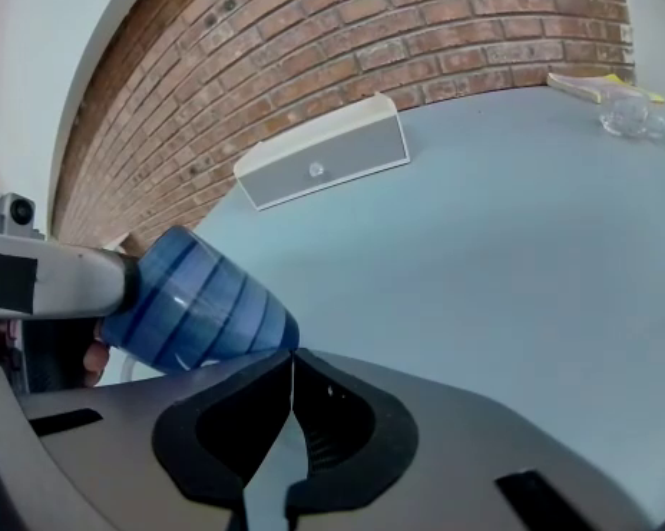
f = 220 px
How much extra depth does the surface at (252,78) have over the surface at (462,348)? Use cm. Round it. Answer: about 31 cm
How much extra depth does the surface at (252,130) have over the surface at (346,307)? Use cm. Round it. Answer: about 38 cm
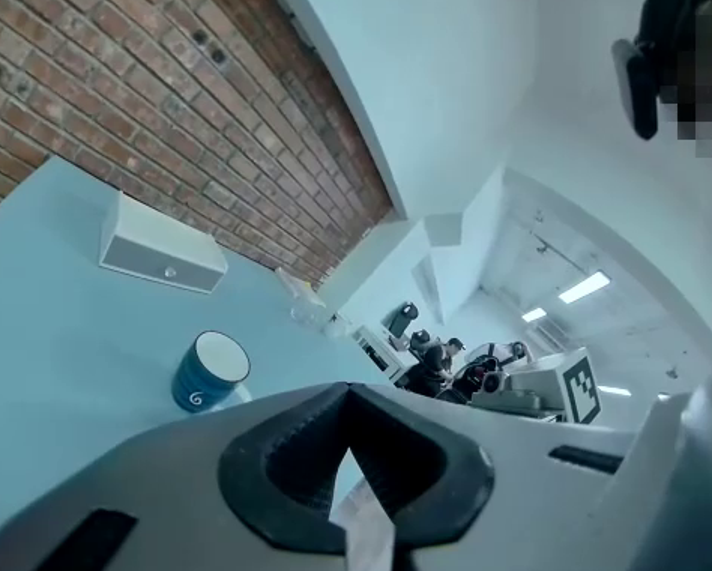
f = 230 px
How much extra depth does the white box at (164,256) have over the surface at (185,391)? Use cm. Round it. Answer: about 11 cm
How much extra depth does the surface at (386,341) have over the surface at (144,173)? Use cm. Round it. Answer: about 124 cm
